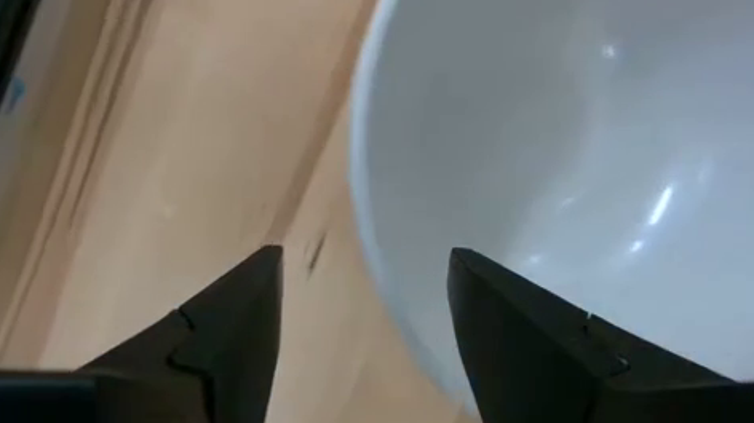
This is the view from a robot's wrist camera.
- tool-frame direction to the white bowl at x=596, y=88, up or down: Up.
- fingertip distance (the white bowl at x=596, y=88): 4.4 inches.
